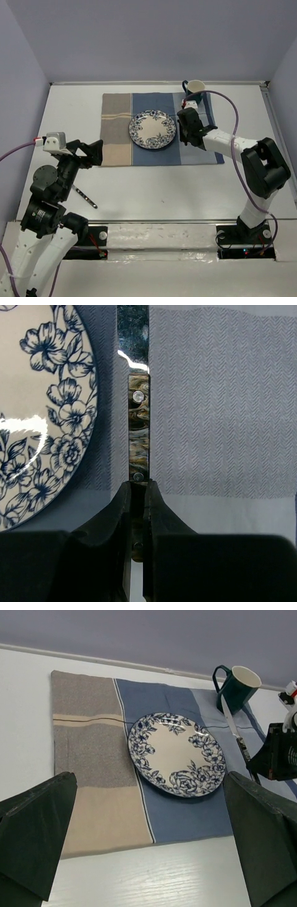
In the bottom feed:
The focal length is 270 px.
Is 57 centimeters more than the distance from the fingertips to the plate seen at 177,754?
Yes.
